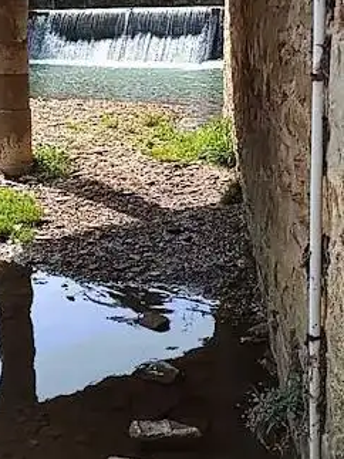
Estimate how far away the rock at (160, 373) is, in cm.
434.0
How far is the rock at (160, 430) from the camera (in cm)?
371.1
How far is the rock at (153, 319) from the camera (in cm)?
501.2
